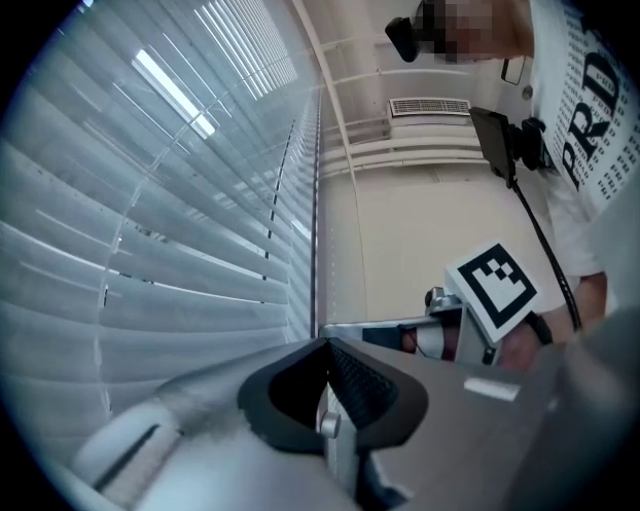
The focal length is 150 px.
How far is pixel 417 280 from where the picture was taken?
4.148 feet

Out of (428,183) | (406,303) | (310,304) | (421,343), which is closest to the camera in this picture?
(421,343)

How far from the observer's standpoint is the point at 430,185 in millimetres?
1539

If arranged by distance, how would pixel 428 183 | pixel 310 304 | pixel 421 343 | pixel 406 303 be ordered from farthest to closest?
pixel 428 183
pixel 406 303
pixel 310 304
pixel 421 343

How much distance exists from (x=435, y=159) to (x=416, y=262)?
3.889 feet

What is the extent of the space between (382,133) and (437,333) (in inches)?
83.36

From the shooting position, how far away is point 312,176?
0.218 m

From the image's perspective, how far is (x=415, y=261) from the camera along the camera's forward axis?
4.324ft

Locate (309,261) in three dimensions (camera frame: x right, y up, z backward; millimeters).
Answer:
(-12, -7, -176)

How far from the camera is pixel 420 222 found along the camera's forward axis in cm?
142.4

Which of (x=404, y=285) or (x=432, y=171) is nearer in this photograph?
(x=404, y=285)

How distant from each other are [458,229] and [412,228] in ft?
1.747

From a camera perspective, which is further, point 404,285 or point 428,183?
point 428,183

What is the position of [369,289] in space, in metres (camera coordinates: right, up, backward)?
(0.446, -0.305, -1.335)

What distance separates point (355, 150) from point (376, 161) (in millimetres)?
255

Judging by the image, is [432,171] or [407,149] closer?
[407,149]

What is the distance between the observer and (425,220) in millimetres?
1417

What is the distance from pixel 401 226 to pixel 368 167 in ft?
2.339

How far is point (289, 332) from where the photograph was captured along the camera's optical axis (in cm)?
15.6

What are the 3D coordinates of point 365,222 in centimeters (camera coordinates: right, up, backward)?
(47.7, 34.5, -156.2)

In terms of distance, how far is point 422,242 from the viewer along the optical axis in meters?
1.357

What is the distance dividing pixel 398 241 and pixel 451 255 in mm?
554

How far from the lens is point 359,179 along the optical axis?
1.790 metres
